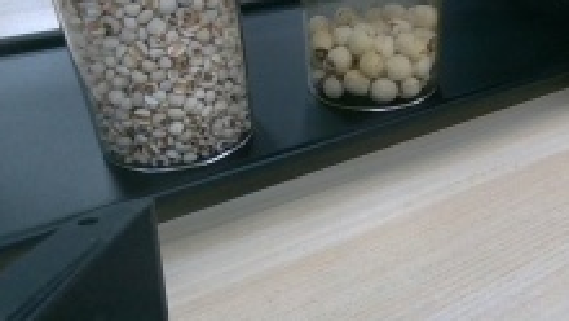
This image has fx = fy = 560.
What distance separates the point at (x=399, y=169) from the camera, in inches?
10.1 in.
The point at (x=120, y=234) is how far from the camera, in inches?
3.3 in.
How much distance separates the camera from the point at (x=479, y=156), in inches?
10.3 in.
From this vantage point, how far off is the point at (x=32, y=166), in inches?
10.6 in.
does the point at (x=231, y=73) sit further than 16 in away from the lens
No.
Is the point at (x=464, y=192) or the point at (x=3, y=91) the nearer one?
The point at (x=464, y=192).
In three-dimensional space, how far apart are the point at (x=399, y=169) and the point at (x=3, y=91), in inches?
8.9 in.
